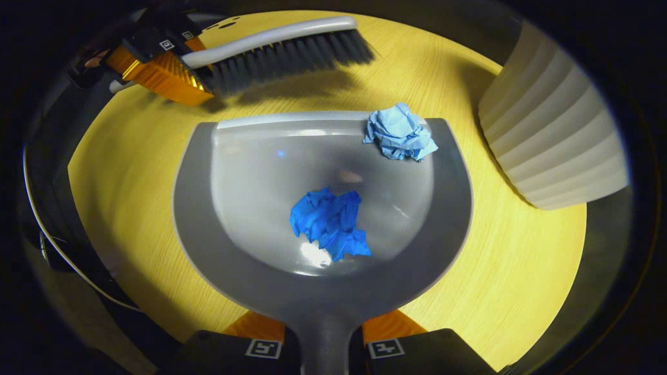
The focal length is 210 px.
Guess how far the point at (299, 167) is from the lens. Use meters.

0.157

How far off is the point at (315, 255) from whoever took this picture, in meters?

0.139

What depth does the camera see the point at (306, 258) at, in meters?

0.138

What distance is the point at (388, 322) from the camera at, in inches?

3.1

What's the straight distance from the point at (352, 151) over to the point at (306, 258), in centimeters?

9.8

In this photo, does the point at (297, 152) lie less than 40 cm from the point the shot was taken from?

yep

